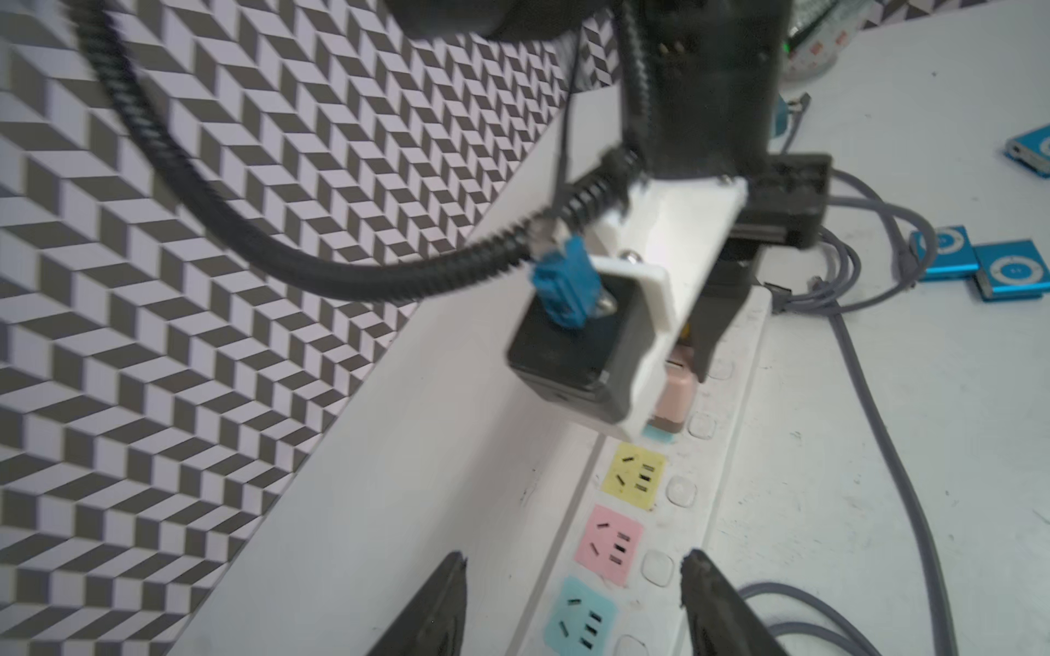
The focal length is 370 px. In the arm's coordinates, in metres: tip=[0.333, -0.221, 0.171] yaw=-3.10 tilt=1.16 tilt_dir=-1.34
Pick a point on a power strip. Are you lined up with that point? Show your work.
Power strip: pixel (618, 611)
Where the gripper would land if lowered straight down: (675, 611)
Gap right in the picture ≈ -0.029 m
Gap up in the picture ≈ 0.000 m
Picture right, in the arm's axes = (cos(yaw), sin(yaw)) = (cos(-3.10), sin(-3.10)) = (-0.999, -0.042)
Picture up, in the arm's axes = (-sin(yaw), cos(yaw)) = (0.042, -0.999)
Move = gap right · picture right + gap up · picture up = -0.029 · (-0.999, -0.042) + 0.000 · (0.042, -0.999) = (0.029, 0.001) m
New position = tip + move = (0.333, -0.221) + (0.029, 0.001) = (0.362, -0.220) m
Length of the move = √(0.029² + 0.001²) = 0.029 m
Lined up (within 0.02 m)? 0.029 ≥ 0.02, so no
